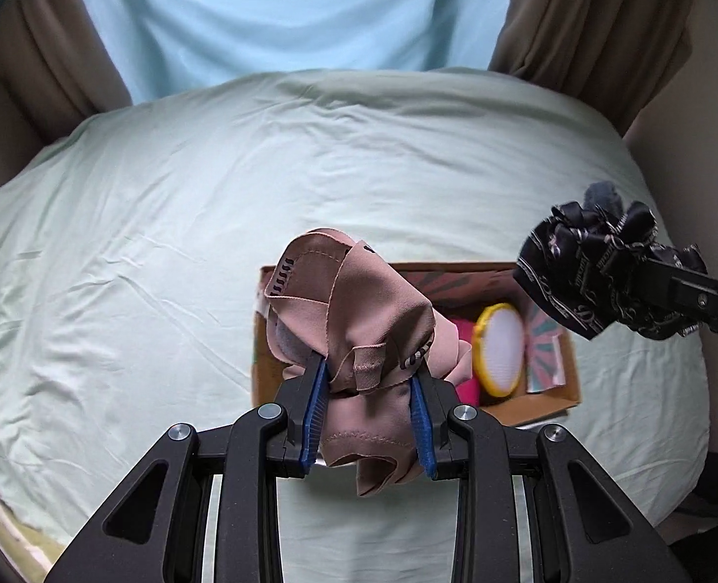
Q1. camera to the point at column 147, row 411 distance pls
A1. 0.342m

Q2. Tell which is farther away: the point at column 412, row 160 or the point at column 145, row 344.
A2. The point at column 412, row 160

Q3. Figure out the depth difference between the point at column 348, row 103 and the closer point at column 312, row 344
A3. 0.493m

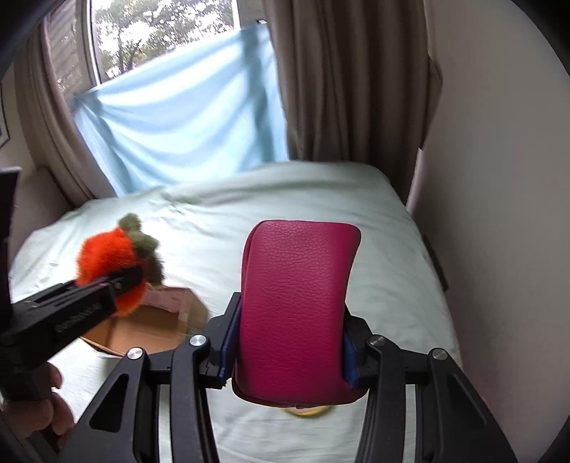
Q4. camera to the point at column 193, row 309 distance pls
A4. 0.384m

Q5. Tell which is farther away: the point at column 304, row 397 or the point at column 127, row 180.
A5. The point at column 127, row 180

